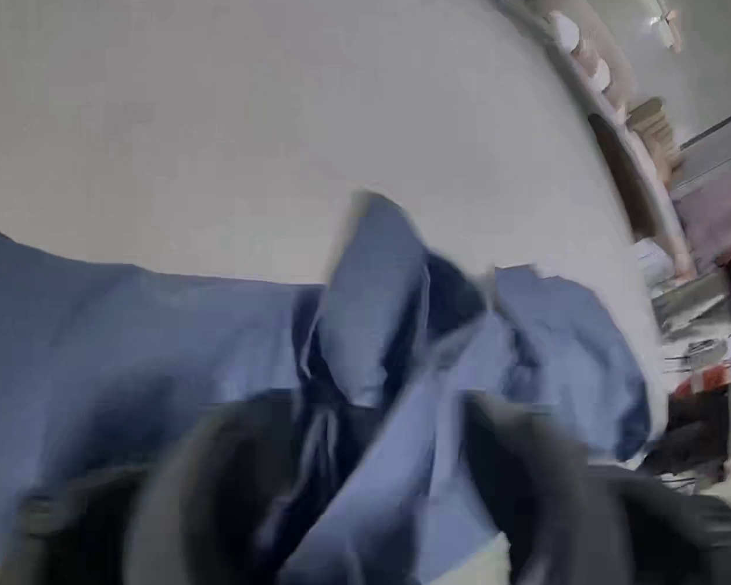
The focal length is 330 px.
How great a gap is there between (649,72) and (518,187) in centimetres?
428.4

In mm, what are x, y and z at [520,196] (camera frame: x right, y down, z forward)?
(142, -85, 271)

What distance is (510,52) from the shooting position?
18.63 inches

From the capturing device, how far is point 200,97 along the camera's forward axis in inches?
5.00

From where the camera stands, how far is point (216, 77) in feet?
0.439

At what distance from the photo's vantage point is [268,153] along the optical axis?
141mm

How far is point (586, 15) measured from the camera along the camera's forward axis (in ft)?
5.493

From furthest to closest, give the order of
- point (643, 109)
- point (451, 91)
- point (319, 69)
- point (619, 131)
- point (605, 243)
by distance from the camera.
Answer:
point (643, 109) > point (619, 131) > point (605, 243) > point (451, 91) > point (319, 69)

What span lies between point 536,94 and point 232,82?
531 mm

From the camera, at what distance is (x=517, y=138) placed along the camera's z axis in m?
0.314

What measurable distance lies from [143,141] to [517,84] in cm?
51.0

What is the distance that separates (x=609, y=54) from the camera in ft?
6.485

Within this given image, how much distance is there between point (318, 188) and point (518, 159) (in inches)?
9.58

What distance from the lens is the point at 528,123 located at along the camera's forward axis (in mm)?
356

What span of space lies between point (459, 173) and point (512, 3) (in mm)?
919

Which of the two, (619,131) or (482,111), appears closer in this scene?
(482,111)

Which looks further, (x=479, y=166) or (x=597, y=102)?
(x=597, y=102)

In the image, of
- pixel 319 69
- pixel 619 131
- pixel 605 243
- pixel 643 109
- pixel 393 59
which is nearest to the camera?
pixel 319 69

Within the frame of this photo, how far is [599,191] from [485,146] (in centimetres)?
40.9

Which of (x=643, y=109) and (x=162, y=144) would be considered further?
(x=643, y=109)

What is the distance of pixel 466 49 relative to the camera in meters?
0.333

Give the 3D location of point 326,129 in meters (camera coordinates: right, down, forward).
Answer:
(-0.022, -0.087, 0.164)

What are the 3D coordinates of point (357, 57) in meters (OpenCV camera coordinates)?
(-0.008, -0.168, 0.197)
